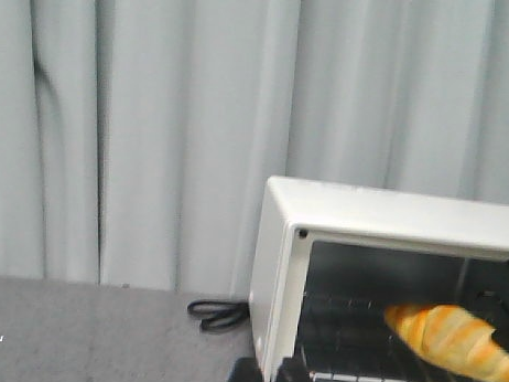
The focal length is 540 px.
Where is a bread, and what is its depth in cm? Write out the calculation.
Pixel: (448, 337)
Edge pixels: (454, 372), (475, 318)
Size in the image = √((475 − 454)² + (372 − 318)²) = 58 px
Physical size ≈ 5.3 cm
Depth = focal length × physical size / size in the image = 540 × 5.3 / 58 = 49.3 cm
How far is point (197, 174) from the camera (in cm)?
74.2
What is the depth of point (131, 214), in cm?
73.4
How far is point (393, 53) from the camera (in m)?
0.744
